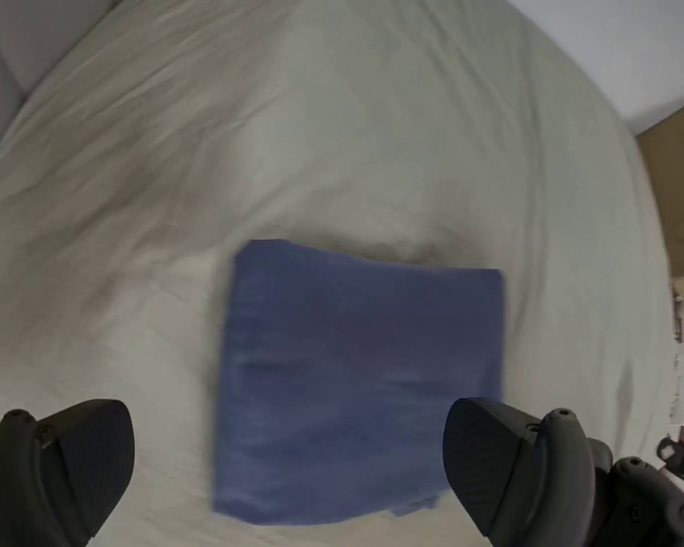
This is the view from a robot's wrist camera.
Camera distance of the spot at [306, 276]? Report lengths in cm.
20 centimeters from the camera.
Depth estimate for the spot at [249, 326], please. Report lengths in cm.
Roughly 19 centimeters.
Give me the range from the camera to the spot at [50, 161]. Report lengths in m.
Somewhere near 0.17 meters.
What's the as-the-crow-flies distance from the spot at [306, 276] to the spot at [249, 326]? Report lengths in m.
I get 0.05 meters.
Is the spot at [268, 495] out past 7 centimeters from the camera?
Yes
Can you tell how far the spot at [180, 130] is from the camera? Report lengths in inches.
The depth is 8 inches.
